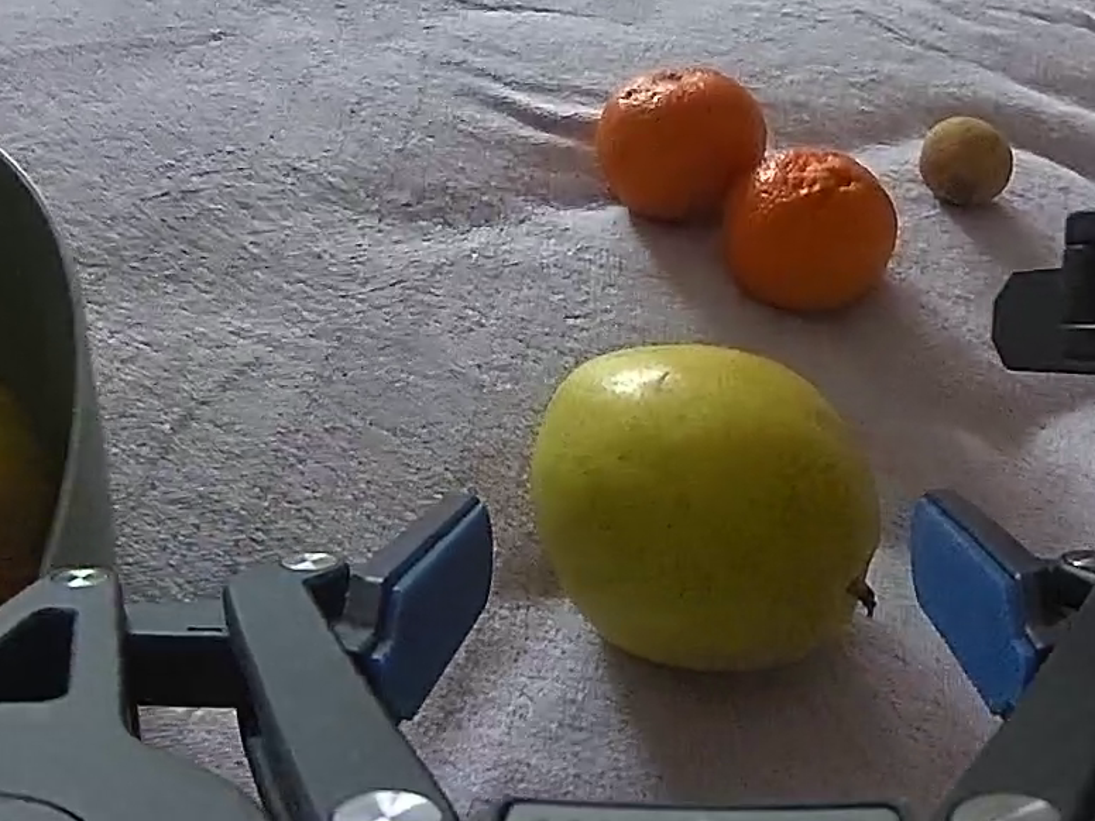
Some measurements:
If the yellow-green round fruit located at (697, 490) and the small brownish-tan round fruit located at (964, 158) were each packed in a box cut exactly to size, which box would the yellow-green round fruit located at (697, 490) go into, the smaller box or the bigger box? the bigger box
Counting objects from the left edge of the photo, would the yellow-green round fruit located at (697, 490) be counted before the small brownish-tan round fruit located at (964, 158)? yes
Relative to the yellow-green round fruit located at (697, 490), does the small brownish-tan round fruit located at (964, 158) belong to the foreground or the background of the shot? the background
If you set aside whichever of the small brownish-tan round fruit located at (964, 158) and the yellow-green round fruit located at (697, 490) is farther from the camera, is the small brownish-tan round fruit located at (964, 158) what remains? no
If the small brownish-tan round fruit located at (964, 158) were turned to face the yellow-green round fruit located at (697, 490), would it be facing to the right or left in the photo? left
On a crowded shelf, which would be easier to squeeze into a gap, the small brownish-tan round fruit located at (964, 158) or the yellow-green round fruit located at (697, 490)? the small brownish-tan round fruit
